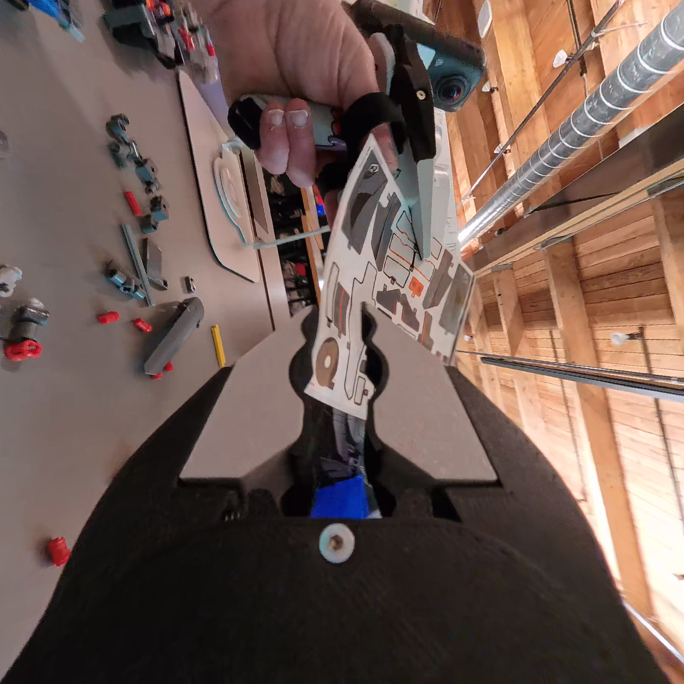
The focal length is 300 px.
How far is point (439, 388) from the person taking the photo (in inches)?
3.41

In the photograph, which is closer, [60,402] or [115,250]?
[60,402]

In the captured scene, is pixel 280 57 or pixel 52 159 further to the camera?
pixel 280 57

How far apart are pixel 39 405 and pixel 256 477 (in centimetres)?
13.0

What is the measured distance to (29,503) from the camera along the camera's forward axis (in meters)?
0.120

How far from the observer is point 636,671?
4.2 centimetres

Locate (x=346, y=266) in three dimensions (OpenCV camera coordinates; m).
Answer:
(0.003, -0.045, 0.177)

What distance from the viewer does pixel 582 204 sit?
7.388ft

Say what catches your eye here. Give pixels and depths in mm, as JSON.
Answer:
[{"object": "yellow axle", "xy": [218, 346], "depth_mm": 297}, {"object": "grey table", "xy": [79, 423], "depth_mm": 146}, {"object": "red gear", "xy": [23, 350], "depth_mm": 120}, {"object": "white sticker sheet", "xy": [373, 288], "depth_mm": 194}]

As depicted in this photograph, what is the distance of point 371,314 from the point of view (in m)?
0.122

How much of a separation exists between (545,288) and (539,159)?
1.992 m

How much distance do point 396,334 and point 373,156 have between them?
0.125 meters

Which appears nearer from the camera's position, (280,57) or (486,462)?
(486,462)

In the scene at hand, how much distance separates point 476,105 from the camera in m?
4.309

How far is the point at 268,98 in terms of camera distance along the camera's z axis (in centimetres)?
18.8

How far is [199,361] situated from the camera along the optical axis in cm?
26.4

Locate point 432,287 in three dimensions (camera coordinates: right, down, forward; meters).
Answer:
(0.068, -0.041, 0.223)

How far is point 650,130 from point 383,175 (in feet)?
6.432
